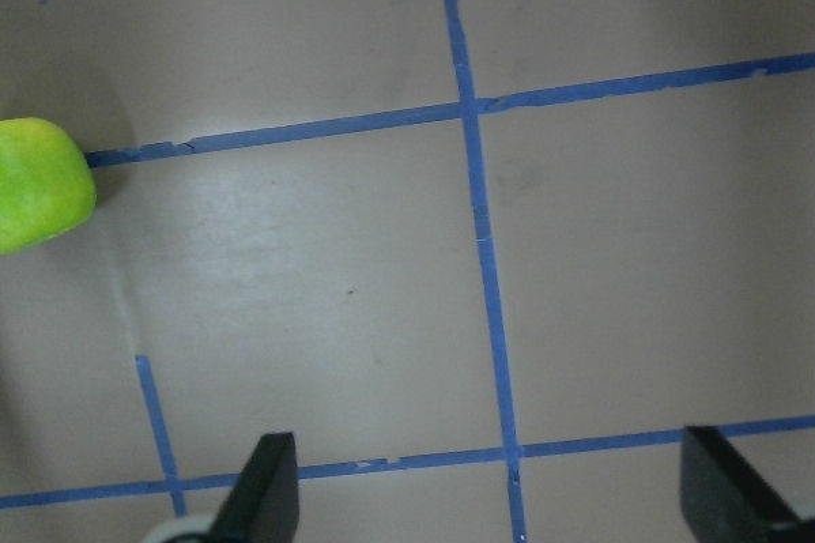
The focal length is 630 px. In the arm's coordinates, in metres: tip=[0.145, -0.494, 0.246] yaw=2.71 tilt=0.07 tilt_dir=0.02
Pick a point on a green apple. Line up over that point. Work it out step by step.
Green apple: pixel (46, 181)
Spot straight below the gripper: (481, 250)
Gap right in the picture: about -0.242 m
Gap up in the picture: about 0.055 m
Picture right, in the arm's axes = (cos(yaw), sin(yaw)) = (cos(2.71), sin(2.71)) = (-0.908, 0.418)
Picture up, in the arm's axes = (-sin(yaw), cos(yaw)) = (-0.418, -0.908)
Move = gap right * picture right + gap up * picture up = -0.242 * (-0.908, 0.418) + 0.055 * (-0.418, -0.908) = (0.197, -0.151) m
New position = tip + move = (0.145, -0.494) + (0.197, -0.151) = (0.342, -0.645) m
Distance to move = sqrt(0.197^2 + (-0.151)^2) = 0.248 m
Lined up before moving (within 0.02 m)? 0.248 >= 0.02, so no
